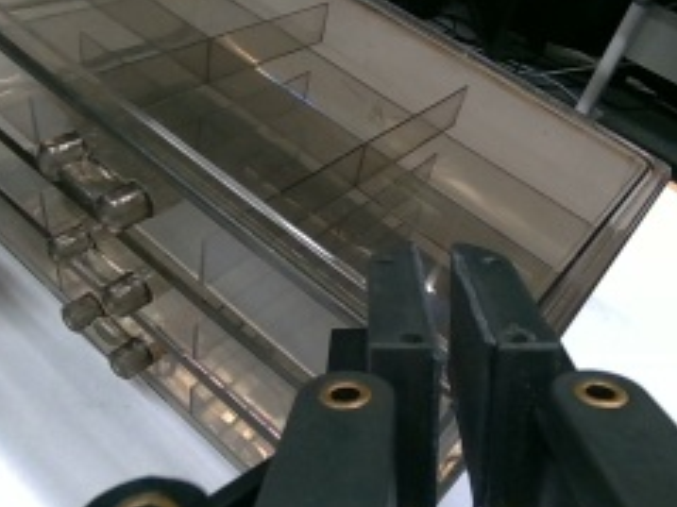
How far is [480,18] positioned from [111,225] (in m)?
1.803

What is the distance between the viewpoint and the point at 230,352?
0.172 meters

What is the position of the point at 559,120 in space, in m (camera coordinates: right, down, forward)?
(0.080, -0.048, 0.217)

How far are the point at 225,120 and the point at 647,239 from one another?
0.809 feet

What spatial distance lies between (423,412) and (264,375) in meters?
0.096

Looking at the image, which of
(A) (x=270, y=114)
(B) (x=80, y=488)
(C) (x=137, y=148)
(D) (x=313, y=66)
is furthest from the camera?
(D) (x=313, y=66)

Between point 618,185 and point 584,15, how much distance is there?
188.7 cm

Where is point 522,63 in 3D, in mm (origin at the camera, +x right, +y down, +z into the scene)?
(569, -585, 1855)

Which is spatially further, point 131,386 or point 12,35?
point 131,386

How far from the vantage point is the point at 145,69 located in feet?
0.687

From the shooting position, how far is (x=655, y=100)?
1.933 meters

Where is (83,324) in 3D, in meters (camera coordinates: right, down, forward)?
(-0.085, 0.024, 0.214)

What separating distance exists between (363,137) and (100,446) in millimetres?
152

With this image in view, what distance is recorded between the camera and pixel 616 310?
29.5 cm

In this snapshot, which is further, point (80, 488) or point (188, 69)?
point (188, 69)

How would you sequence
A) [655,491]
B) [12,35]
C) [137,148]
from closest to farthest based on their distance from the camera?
[655,491], [137,148], [12,35]

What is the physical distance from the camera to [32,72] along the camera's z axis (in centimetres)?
16.9

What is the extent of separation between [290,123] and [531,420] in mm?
191

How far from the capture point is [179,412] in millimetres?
215

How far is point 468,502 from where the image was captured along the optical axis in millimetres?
214

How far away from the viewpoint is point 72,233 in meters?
0.189

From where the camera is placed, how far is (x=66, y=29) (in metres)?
0.243

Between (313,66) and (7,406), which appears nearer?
(7,406)
